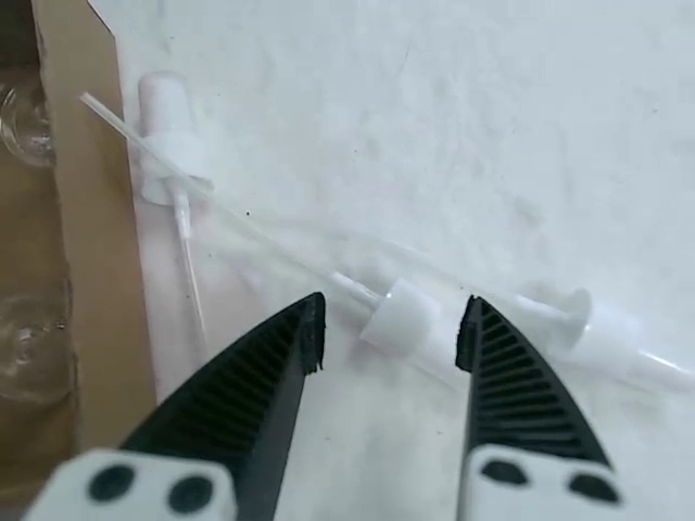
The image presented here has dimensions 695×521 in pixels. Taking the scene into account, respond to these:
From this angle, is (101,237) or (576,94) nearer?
(101,237)

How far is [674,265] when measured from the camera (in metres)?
0.170

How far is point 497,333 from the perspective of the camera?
0.120 metres

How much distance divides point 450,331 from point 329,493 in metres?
0.066

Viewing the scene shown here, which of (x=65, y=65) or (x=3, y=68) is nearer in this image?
(x=65, y=65)

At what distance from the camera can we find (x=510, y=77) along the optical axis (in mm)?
188

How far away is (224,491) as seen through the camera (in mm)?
72

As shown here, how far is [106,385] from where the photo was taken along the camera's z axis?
132mm

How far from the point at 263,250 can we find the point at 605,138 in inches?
5.20

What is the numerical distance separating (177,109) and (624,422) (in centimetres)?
18.3

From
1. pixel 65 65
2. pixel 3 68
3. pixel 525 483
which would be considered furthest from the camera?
pixel 3 68

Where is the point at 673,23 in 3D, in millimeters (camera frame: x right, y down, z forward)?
(123, -93, 190)

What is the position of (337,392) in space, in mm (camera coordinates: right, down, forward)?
(-7, 45, 166)

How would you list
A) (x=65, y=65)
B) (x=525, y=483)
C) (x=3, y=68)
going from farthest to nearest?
(x=3, y=68) > (x=65, y=65) > (x=525, y=483)

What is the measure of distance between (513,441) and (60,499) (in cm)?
7.1

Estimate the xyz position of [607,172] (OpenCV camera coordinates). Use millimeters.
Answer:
(90, -32, 178)

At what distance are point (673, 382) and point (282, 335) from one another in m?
0.119

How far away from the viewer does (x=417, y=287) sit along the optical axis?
0.172 meters

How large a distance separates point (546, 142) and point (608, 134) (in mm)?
23

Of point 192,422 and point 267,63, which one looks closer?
point 192,422

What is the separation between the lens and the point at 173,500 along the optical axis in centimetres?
7.0

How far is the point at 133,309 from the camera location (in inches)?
6.30

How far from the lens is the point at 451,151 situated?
18.3 centimetres
